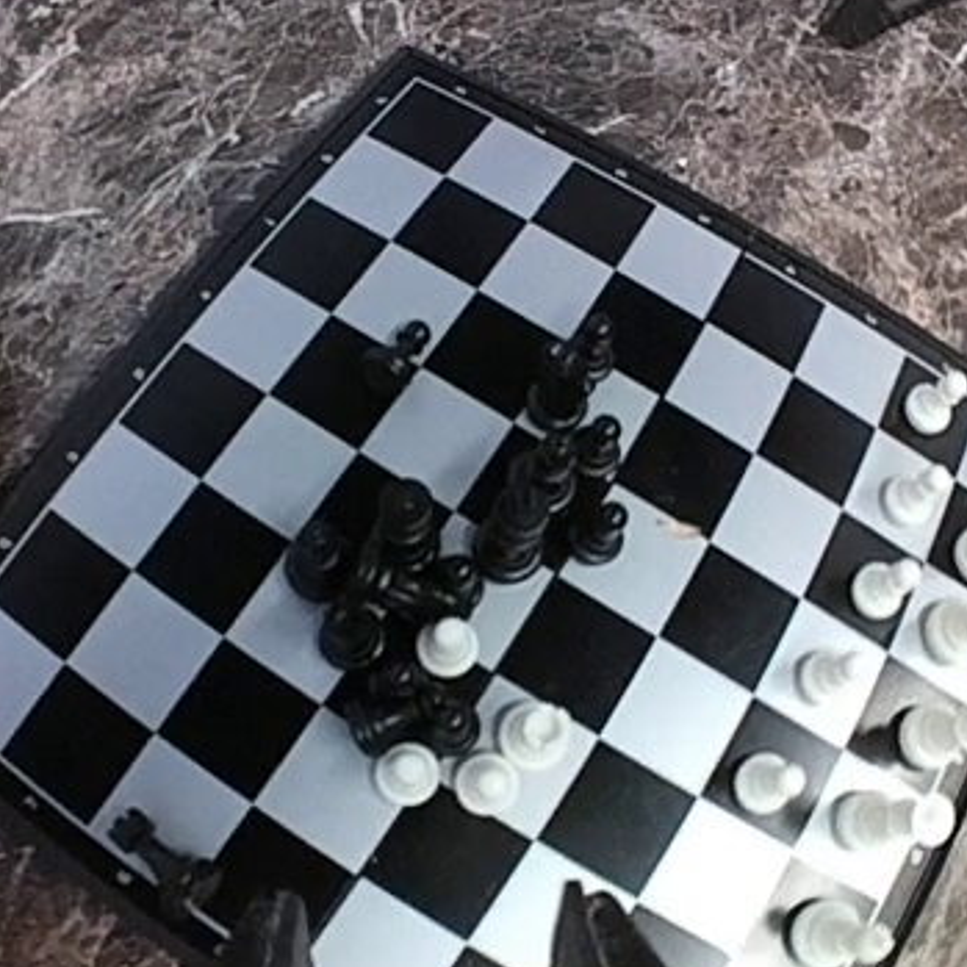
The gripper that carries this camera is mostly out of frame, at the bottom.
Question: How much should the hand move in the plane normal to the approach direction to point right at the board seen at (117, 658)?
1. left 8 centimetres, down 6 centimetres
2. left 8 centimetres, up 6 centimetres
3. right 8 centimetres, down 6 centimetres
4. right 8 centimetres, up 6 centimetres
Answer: 1

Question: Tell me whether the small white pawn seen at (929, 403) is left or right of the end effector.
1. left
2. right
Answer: 2

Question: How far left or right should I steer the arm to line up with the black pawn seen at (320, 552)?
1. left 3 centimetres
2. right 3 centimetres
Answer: 1

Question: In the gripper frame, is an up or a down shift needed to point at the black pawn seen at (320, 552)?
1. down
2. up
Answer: 1

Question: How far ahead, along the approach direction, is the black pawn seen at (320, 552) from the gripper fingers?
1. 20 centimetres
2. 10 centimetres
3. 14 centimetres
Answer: 3

